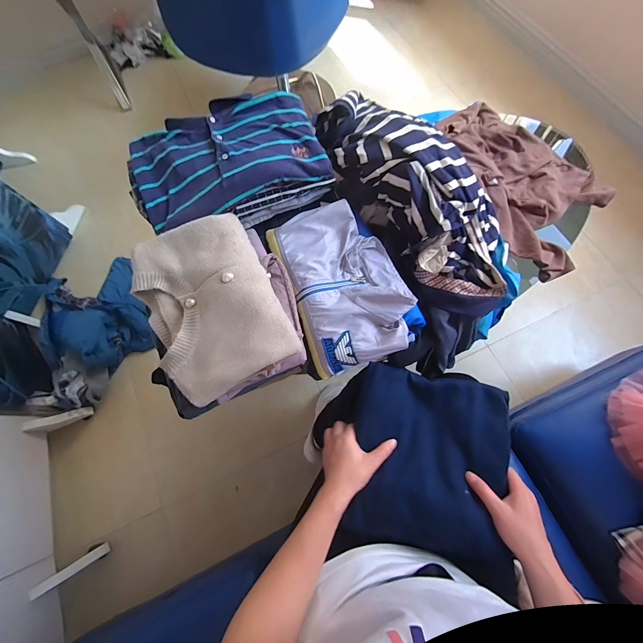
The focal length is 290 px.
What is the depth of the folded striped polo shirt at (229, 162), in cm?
53.4
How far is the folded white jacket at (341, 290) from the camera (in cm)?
52.5
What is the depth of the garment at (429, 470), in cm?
45.5
